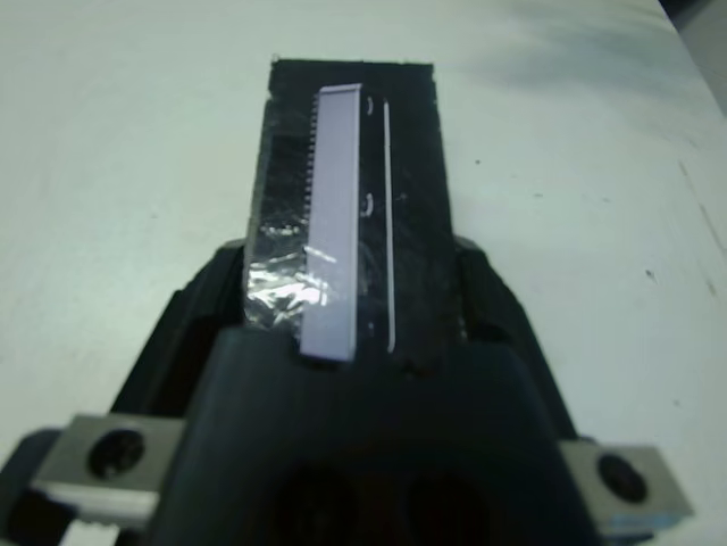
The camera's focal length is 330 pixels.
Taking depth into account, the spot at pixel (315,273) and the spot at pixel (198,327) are 3.0 centimetres apart.
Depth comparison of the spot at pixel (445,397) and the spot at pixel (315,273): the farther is the spot at pixel (315,273).
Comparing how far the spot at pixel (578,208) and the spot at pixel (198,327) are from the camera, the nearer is the spot at pixel (198,327).
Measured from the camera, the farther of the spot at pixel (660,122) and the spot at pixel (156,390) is the spot at pixel (660,122).
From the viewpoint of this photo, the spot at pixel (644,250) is 14.6 centimetres away.
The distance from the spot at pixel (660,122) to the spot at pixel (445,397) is 24.2 centimetres.
